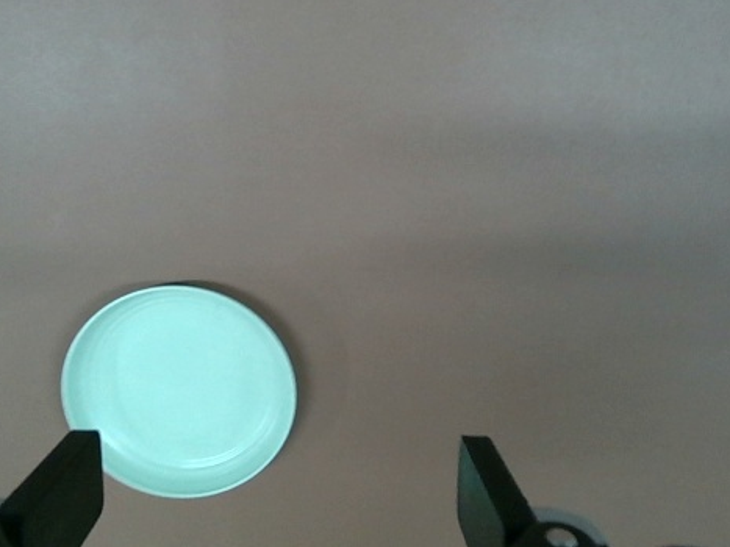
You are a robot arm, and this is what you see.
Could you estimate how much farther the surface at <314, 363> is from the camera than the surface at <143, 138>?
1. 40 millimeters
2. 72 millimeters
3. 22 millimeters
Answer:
2
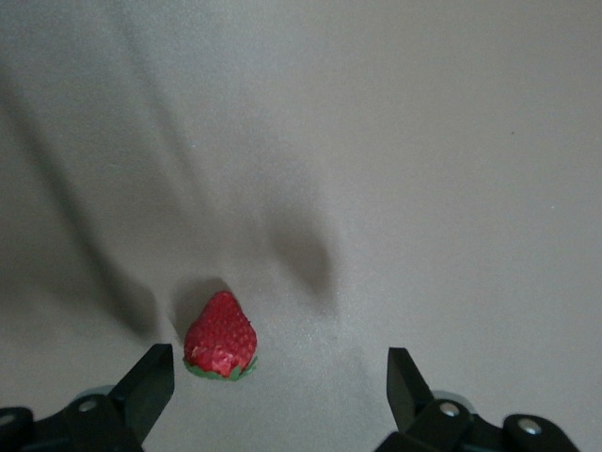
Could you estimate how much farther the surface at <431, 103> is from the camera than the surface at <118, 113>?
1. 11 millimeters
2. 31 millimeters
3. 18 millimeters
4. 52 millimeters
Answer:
2
